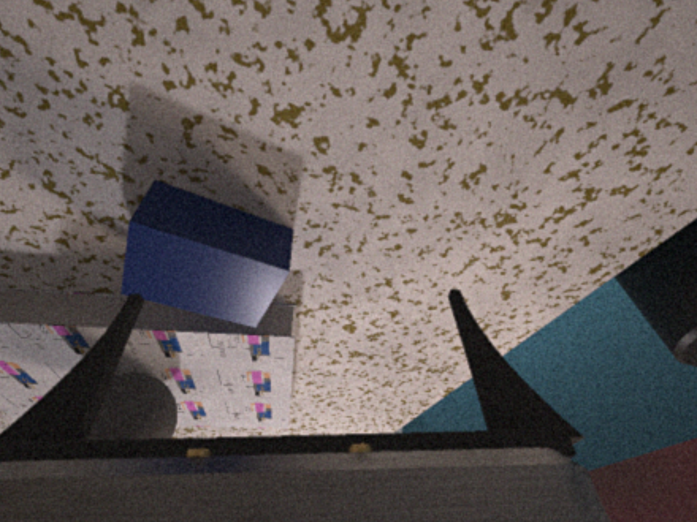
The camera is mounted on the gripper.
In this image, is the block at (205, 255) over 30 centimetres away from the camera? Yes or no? No.
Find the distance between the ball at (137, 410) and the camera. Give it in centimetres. It's 18.9 centimetres away.
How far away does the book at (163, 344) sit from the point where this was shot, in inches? It's 7.8 inches away.
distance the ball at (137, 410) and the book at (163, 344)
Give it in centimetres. Around 3.7 centimetres, point to point.
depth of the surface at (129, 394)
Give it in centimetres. About 19.2 centimetres from the camera.
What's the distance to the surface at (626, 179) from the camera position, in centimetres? It's roughly 16.0 centimetres from the lens.
